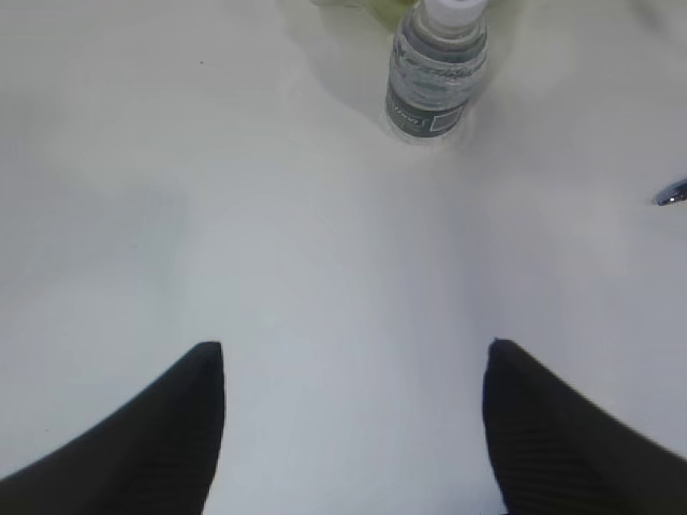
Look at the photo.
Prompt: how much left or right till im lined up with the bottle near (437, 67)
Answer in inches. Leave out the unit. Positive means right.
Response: 2.0

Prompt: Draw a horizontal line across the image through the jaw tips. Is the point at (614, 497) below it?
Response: yes

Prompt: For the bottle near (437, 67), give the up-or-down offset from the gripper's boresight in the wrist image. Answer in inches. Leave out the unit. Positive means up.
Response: 2.2

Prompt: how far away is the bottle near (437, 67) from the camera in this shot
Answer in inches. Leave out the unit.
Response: 12.1

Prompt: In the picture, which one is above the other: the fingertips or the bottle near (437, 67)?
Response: the bottle near (437, 67)

